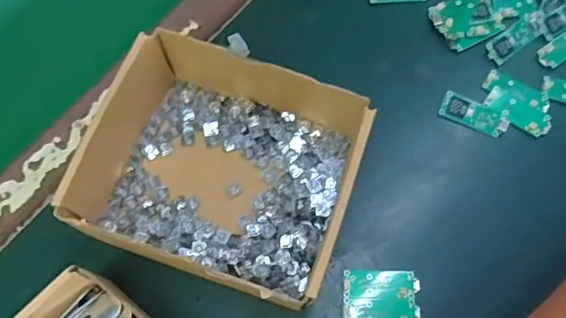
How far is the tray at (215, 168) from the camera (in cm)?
34.4
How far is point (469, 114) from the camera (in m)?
0.385
